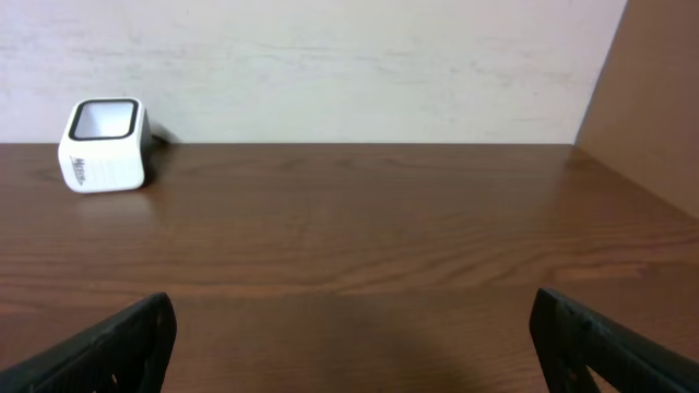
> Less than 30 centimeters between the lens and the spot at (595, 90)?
nope
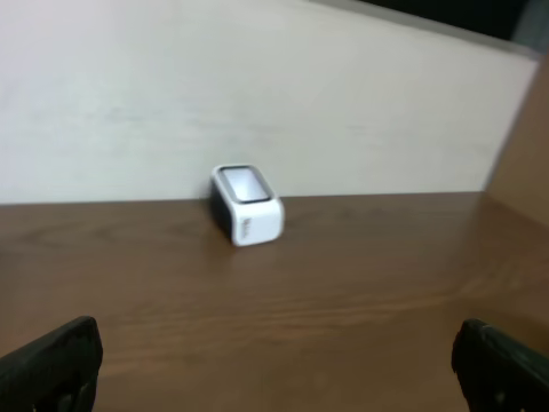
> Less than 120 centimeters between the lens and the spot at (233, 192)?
yep
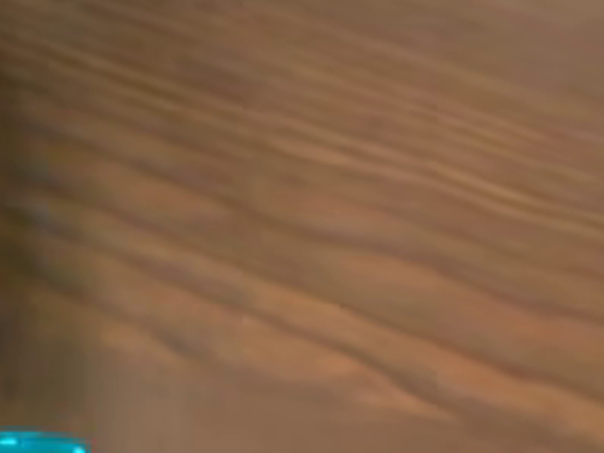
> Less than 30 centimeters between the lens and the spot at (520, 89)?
nope
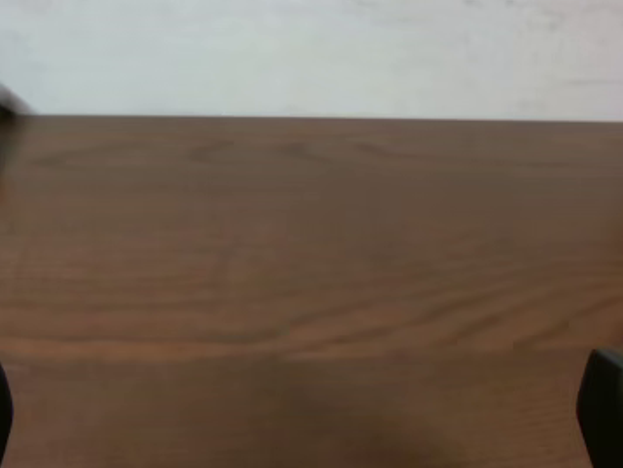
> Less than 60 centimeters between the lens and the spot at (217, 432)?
yep
